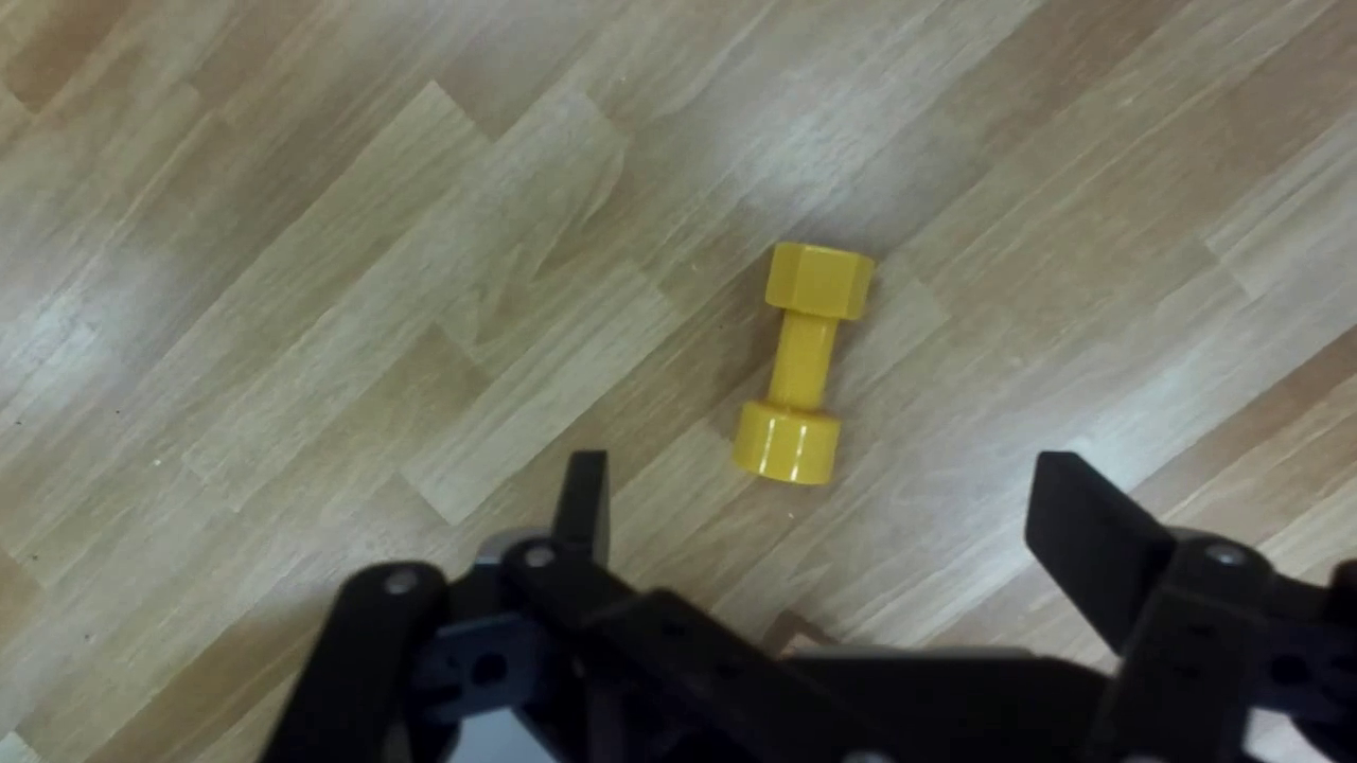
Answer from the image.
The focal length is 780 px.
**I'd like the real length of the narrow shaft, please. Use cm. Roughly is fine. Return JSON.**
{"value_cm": 3}

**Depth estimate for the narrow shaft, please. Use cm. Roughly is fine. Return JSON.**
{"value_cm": 22}

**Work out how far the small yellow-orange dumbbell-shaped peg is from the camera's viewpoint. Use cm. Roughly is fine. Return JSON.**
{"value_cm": 22}

